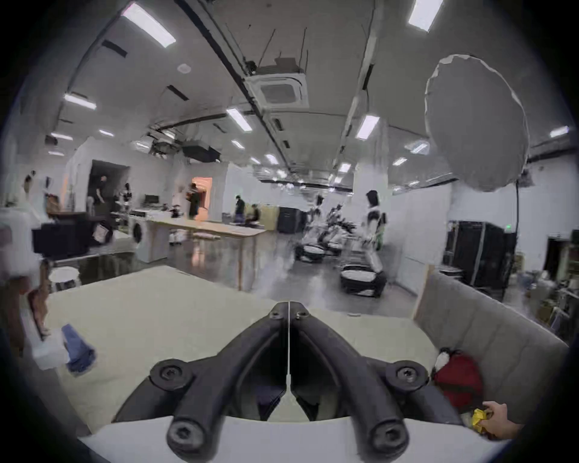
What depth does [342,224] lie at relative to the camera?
224.3 centimetres

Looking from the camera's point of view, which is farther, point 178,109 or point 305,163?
point 305,163

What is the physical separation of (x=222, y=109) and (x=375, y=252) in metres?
6.908

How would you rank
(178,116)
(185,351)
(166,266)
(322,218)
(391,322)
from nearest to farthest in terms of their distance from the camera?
(185,351) < (391,322) < (166,266) < (322,218) < (178,116)

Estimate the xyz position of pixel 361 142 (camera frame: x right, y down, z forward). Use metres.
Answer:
(2.603, -3.225, 5.315)

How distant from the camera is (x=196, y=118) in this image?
13.035 feet

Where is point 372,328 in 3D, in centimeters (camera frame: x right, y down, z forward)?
(46.1, 53.7, 78.4)

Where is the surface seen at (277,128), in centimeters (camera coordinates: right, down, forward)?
(-55.3, -486.1, 714.4)

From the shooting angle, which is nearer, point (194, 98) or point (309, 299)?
point (309, 299)

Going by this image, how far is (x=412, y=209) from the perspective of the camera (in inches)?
99.19

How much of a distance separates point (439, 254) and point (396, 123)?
5722 millimetres

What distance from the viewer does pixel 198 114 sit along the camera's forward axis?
529.3 cm

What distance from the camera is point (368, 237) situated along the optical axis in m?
2.140

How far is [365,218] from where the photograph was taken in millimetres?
2338

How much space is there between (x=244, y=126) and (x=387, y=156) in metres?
4.867

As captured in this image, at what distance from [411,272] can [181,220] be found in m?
3.900

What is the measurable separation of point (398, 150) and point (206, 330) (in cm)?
899.6

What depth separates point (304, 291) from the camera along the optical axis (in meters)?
2.288

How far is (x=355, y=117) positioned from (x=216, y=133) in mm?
6902

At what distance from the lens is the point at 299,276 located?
9.503 feet

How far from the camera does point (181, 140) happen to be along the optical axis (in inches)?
231.39

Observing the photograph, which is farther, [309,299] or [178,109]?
[178,109]

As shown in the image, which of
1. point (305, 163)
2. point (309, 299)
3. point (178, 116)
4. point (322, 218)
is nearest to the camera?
point (309, 299)
